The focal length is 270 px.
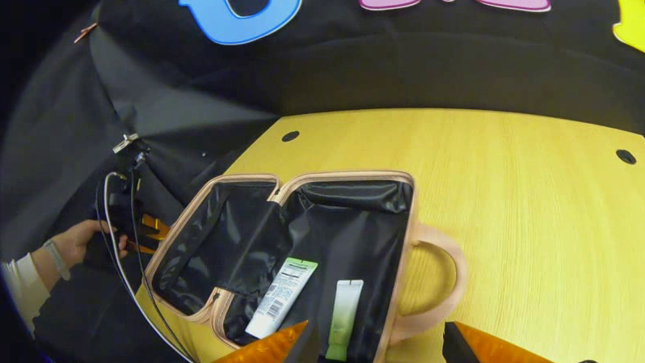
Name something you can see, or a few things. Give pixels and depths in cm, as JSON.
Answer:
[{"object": "yellow table", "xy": [550, 239], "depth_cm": 25.4}, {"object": "white labelled tube", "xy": [282, 296], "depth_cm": 31.3}, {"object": "pink suitcase", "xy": [411, 239], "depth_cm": 28.5}, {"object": "green-and-white tube", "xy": [344, 316], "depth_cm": 26.8}]

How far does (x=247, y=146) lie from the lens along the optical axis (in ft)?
3.063

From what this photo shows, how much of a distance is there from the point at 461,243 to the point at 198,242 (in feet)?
1.550

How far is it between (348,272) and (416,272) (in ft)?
0.302

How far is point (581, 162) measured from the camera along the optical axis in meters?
0.326

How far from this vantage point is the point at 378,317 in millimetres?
252

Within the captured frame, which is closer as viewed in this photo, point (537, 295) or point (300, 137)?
point (537, 295)

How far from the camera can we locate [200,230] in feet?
1.585

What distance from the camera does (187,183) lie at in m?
0.835

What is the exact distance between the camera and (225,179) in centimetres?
53.6

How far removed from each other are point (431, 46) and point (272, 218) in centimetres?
50.6

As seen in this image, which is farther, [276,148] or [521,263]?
[276,148]

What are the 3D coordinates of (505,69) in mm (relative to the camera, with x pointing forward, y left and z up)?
(417, -378, 303)

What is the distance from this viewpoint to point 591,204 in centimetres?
25.5

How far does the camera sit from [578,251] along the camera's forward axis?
216mm

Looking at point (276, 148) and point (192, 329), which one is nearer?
point (192, 329)

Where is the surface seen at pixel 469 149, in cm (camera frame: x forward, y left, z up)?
(46.7, -29.6, 8.2)

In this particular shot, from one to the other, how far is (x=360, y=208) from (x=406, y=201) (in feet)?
0.249
